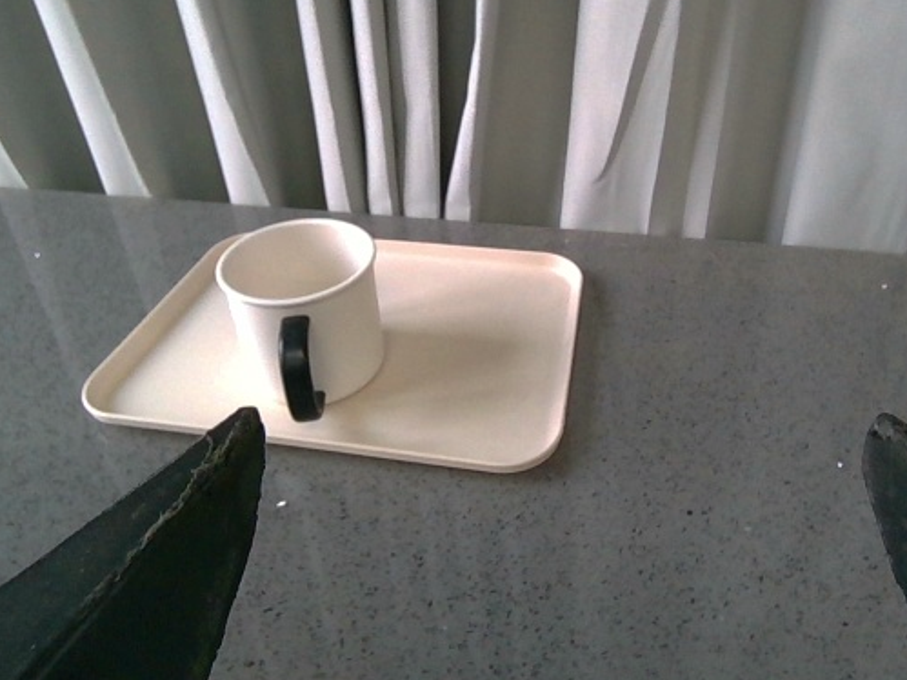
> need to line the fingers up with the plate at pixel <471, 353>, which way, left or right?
left
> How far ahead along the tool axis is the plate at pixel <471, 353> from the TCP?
~33.2 cm
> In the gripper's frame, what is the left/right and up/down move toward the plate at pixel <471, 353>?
3.3 cm to the left and 23.3 cm down
